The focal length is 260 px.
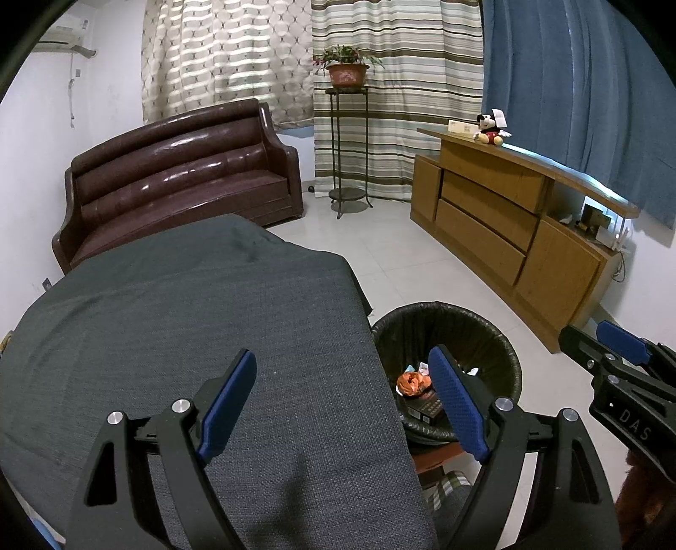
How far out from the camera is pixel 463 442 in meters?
0.067

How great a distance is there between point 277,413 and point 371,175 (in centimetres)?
206.6

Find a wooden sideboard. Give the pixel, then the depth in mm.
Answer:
(507, 229), 963 mm

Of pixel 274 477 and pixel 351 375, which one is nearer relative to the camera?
pixel 274 477

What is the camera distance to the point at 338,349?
233mm

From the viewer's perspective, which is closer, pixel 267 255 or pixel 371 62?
pixel 267 255

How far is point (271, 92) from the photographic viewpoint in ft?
5.602

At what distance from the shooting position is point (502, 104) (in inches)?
42.37

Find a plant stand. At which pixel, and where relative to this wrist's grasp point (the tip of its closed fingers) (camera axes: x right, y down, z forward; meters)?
(347,147), offset (0.043, -1.127, 1.742)

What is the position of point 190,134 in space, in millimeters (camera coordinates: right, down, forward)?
(-1208, -1196, 1554)

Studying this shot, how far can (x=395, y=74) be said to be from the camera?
1.435 meters

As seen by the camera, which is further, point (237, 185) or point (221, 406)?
point (237, 185)

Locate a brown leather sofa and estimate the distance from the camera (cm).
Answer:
(177, 177), 156.2 cm

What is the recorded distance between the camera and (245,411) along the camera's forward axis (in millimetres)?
180

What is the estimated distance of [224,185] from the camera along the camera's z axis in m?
1.620

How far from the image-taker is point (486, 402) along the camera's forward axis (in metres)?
0.072

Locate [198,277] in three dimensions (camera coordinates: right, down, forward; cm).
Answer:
(-20.3, -1.0, 33.0)

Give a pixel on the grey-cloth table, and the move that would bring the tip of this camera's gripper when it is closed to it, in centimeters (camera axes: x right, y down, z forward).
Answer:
[191, 322], offset (-17.3, 0.8, 13.0)

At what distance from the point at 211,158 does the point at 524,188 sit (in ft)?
6.825

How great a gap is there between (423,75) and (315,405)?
206.0 centimetres

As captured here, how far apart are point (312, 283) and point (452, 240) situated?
1318 mm
